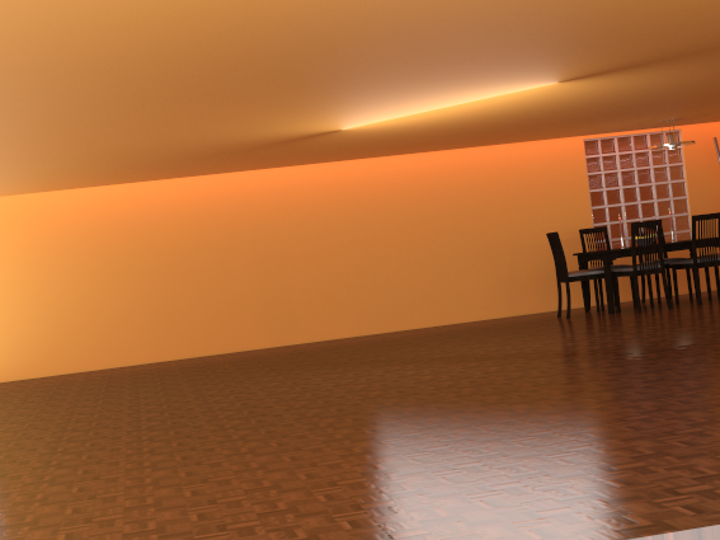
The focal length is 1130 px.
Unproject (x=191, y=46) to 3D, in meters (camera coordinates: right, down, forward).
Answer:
(-0.70, -0.92, 4.63)

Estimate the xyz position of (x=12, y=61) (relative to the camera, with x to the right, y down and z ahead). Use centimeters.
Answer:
(-140, -84, 448)

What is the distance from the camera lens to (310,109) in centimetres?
697

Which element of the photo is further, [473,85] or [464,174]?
[464,174]

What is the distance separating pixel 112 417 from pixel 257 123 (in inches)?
82.9

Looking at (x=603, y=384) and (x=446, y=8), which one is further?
(x=603, y=384)

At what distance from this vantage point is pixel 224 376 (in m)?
8.49

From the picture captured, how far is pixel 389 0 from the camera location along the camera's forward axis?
14.0 ft

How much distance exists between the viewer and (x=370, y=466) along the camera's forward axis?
4140mm

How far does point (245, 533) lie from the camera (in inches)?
130

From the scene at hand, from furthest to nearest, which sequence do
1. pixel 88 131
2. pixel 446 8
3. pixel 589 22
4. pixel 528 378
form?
1. pixel 88 131
2. pixel 528 378
3. pixel 589 22
4. pixel 446 8

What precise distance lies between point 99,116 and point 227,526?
3.37 meters

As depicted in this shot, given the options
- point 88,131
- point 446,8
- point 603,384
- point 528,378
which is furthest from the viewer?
point 88,131

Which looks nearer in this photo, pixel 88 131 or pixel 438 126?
pixel 88 131

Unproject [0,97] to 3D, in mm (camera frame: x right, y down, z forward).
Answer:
(-1683, -809, 5223)

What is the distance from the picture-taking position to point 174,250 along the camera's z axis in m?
10.9

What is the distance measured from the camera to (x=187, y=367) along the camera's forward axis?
9745 millimetres

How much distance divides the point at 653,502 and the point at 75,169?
6475 mm

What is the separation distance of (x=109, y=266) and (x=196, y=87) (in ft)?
17.9

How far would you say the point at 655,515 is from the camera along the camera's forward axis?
300 cm

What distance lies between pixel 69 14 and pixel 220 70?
1453 mm

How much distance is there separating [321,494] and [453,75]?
3224 mm

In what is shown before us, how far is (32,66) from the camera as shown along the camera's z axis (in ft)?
15.2
